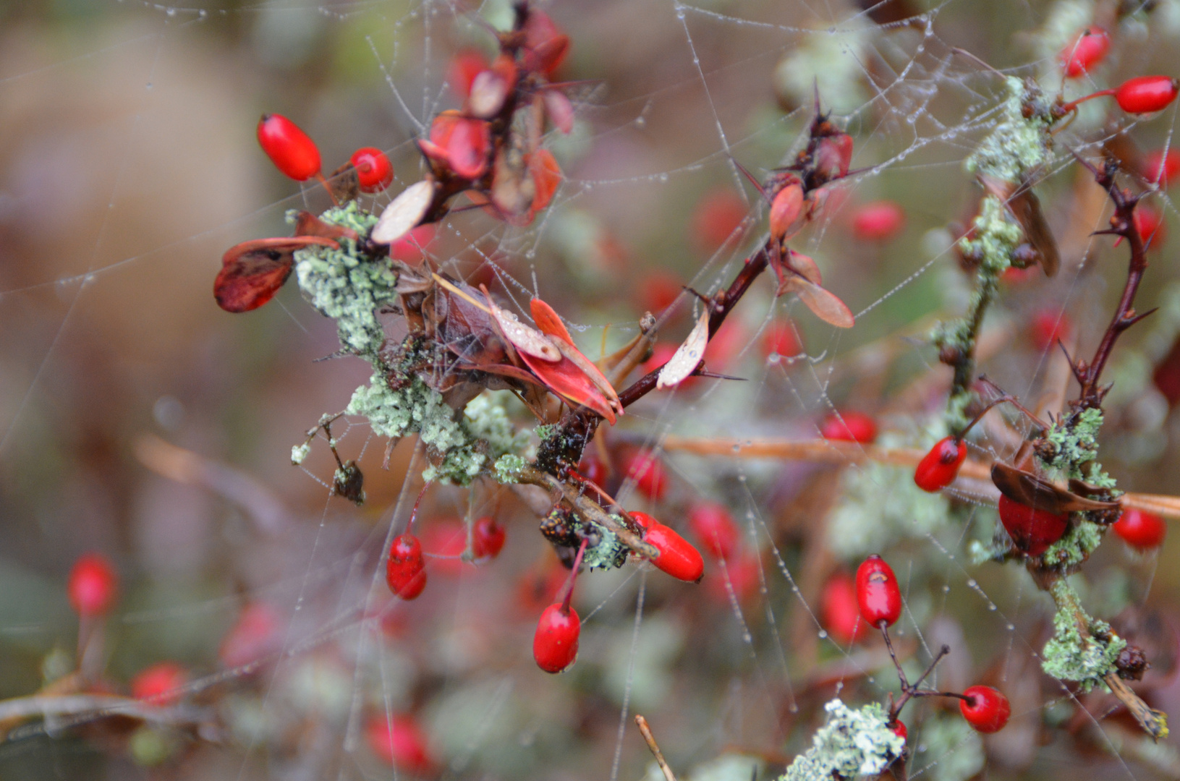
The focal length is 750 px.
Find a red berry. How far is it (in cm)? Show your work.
Position in the image: (878, 592)
Edge pixels: (871, 556), (884, 625)
Size in pixels = √((884 - 871)² + (625 - 556)²) = 70 px
Real size ≈ 1.1 cm
Distance = focal length · real size / size in pixels = 750 · 1.1 / 70 = 11.8 cm
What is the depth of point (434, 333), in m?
0.09
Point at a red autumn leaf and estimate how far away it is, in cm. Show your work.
Position in the image: (259, 270)
Edge pixels: (215, 297), (329, 239)
Size in pixels = √((329 - 215)² + (297 - 239)²) = 128 px
Real size ≈ 1.5 cm
Distance = focal length · real size / size in pixels = 750 · 1.5 / 128 = 8.8 cm
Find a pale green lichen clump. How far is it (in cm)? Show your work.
Position in the image: (348, 283)
Edge pixels: (330, 209), (370, 361)
Size in pixels = √((370 - 330)² + (361 - 209)²) = 157 px
Real size ≈ 1.7 cm
Distance = focal length · real size / size in pixels = 750 · 1.7 / 157 = 8.1 cm
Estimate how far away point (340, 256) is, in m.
0.08
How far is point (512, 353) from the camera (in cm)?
8.5
